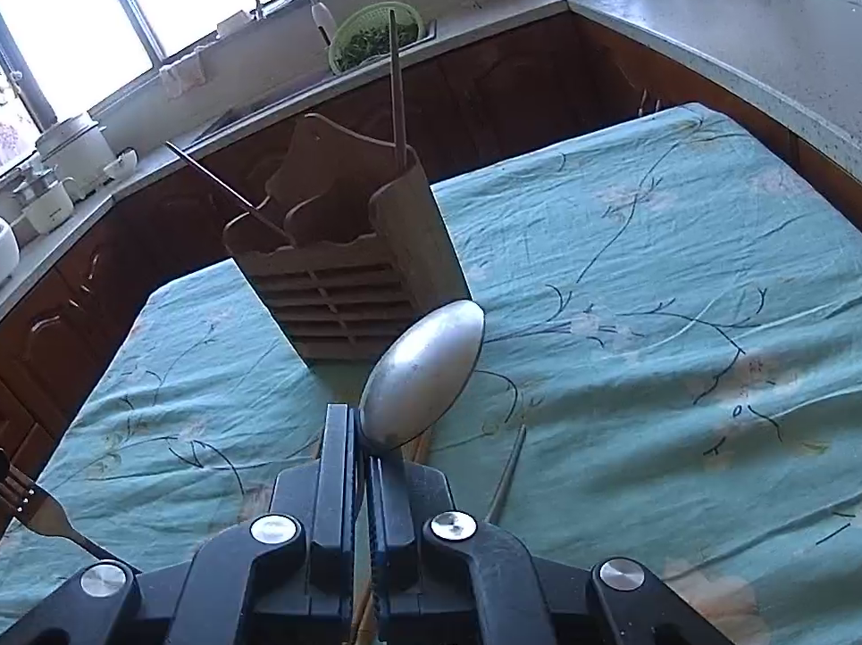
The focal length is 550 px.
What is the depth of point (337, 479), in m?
0.095
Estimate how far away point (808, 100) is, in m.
0.333
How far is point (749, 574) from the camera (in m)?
0.165
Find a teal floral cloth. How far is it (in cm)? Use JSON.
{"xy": [744, 408], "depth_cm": 23.2}
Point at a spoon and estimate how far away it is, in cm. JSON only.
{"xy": [417, 380], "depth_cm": 10.6}
